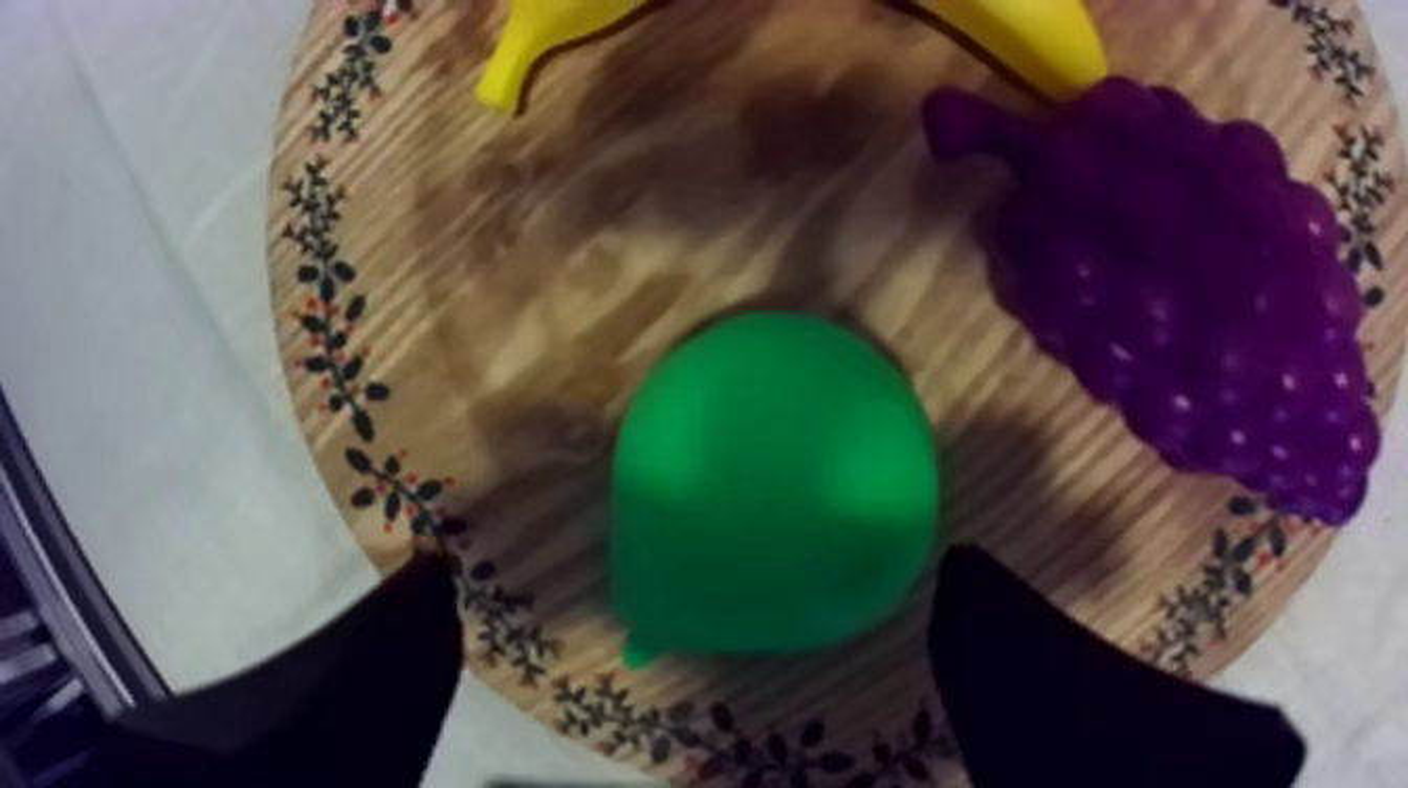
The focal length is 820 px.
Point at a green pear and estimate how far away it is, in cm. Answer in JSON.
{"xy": [772, 483], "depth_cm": 13.4}
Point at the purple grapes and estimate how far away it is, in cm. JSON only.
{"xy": [1195, 294], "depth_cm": 12.6}
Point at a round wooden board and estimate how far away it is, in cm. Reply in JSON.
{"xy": [336, 273], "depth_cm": 19.4}
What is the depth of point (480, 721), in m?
0.208
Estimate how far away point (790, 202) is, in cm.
18.4
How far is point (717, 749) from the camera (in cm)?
18.7
